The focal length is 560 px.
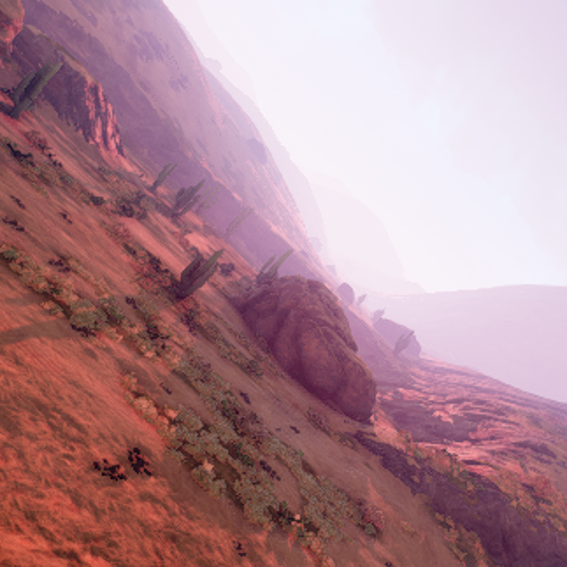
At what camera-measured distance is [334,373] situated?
104 feet

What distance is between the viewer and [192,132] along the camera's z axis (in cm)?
8026

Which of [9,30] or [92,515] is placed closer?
[92,515]

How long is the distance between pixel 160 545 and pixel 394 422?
4305 cm

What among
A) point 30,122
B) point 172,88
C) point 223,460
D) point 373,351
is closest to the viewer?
point 223,460

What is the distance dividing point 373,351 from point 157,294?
50.5m

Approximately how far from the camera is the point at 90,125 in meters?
42.7

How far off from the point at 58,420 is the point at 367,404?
77.8 ft

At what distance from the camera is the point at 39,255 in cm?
1771

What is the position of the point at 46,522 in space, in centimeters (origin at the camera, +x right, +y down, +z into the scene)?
(-358, 366, 840)

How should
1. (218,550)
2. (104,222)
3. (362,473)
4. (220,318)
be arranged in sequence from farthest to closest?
1. (220,318)
2. (104,222)
3. (362,473)
4. (218,550)

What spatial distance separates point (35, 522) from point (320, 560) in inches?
348

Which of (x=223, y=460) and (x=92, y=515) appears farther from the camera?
(x=223, y=460)

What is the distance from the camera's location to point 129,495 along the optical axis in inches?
416

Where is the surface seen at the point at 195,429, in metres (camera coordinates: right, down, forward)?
(-2.42, 4.16, 15.56)

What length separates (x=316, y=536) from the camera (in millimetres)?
15724

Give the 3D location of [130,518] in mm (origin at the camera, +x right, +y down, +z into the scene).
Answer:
(-2786, 4350, 10012)

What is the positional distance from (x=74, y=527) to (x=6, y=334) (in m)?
5.15

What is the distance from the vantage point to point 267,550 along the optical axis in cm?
1275

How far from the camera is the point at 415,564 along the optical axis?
2010cm

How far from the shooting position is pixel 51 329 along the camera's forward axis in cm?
1414

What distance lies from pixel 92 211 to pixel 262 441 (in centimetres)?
1421

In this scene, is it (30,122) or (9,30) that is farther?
(30,122)
